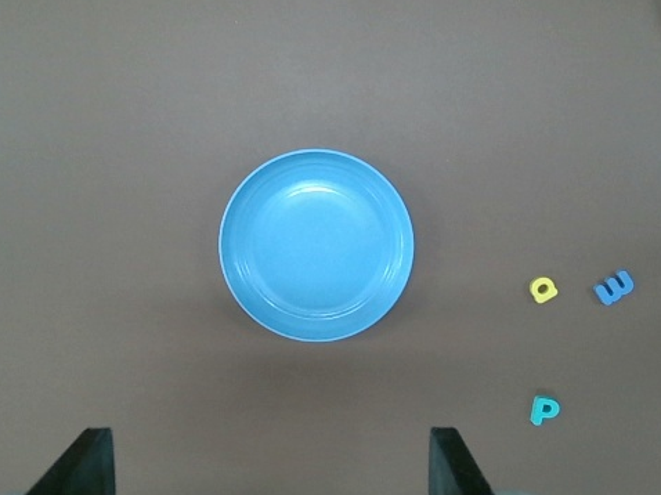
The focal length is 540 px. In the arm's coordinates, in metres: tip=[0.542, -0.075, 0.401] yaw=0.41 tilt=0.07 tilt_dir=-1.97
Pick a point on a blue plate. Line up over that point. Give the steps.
Blue plate: pixel (315, 245)
Where the gripper would land: (317, 243)
Error right in the image ≈ -0.002 m
Error up in the image ≈ -0.002 m
Image right, in the arm's axes = (cos(yaw), sin(yaw)) = (cos(0.41), sin(0.41)) = (0.917, 0.399)
Image up, in the arm's axes = (-sin(yaw), cos(yaw)) = (-0.399, 0.917)
Move = error right × image right + error up × image up = -0.002 × (0.917, 0.399) + (-0.002) × (-0.399, 0.917) = (-0.001, -0.003) m
New position = tip + move = (0.542, -0.075) + (-0.001, -0.003) = (0.541, -0.078) m
Length of the move = √((-0.001)² + (-0.003)²) = 0.003 m
Lined up to begin with (within 0.02 m)? 0.003 < 0.02, so yes
